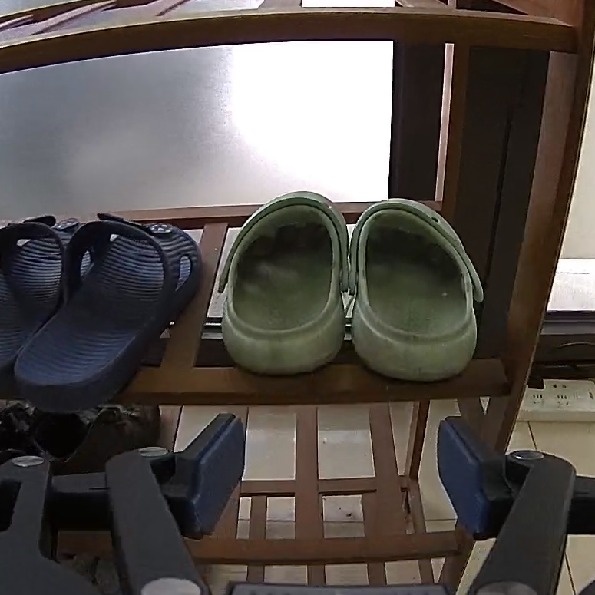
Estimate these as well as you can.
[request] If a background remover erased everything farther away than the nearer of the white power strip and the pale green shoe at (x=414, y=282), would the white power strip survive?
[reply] no
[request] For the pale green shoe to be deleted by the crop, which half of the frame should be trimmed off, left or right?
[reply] right
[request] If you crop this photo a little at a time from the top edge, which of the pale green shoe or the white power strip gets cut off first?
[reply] the pale green shoe
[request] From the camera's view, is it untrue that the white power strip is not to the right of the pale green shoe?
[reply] yes
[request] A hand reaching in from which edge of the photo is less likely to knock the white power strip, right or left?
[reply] left
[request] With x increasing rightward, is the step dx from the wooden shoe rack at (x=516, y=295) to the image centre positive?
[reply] no
